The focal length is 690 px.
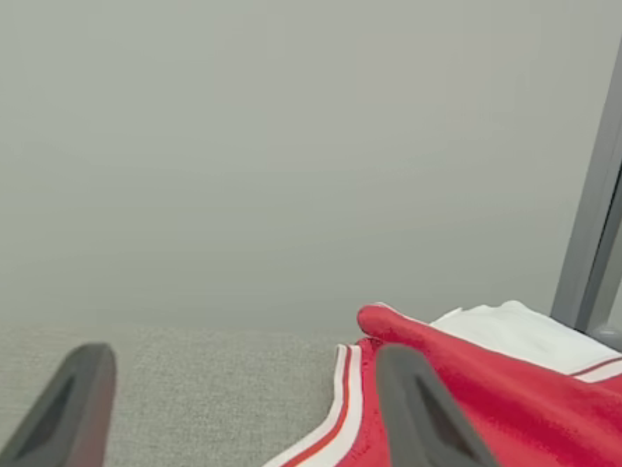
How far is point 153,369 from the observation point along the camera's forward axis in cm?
36.2

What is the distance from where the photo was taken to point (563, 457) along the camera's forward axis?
0.296m

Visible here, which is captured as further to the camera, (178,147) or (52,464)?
(178,147)

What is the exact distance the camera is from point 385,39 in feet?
2.065

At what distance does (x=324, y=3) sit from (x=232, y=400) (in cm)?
40.3

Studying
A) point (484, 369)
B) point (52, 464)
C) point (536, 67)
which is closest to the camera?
point (52, 464)

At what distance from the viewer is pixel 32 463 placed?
7.5 centimetres

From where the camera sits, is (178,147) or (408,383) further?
(178,147)

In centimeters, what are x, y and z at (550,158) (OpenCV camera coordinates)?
(21.9, -6.6, 66.2)

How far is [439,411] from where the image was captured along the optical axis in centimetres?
8.9

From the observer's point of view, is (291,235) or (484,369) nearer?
(484,369)

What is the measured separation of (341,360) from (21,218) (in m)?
0.473

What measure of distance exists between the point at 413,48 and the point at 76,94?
31.3cm

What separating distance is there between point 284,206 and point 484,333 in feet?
1.007

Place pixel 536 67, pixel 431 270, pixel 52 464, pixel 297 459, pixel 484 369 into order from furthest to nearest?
pixel 431 270 → pixel 536 67 → pixel 484 369 → pixel 297 459 → pixel 52 464

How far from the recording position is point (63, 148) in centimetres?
67.0

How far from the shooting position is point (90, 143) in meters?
0.667

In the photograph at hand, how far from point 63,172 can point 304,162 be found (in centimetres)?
23.9

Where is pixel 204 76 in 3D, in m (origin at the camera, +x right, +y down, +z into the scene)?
(-0.099, -0.142, 0.643)

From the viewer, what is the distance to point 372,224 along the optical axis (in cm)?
68.6

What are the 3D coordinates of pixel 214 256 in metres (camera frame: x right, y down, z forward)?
(-0.101, 0.026, 0.702)

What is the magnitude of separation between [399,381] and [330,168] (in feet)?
1.896

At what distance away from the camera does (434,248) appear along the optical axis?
69.2cm
